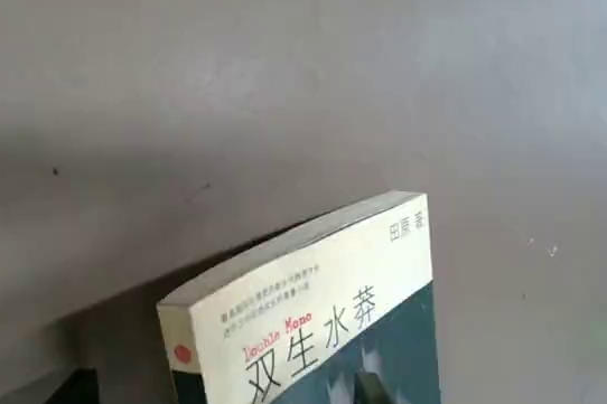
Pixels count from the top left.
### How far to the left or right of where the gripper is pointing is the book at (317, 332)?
0.03 meters to the right, roughly.

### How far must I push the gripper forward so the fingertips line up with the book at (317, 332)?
Still 0.02 meters.

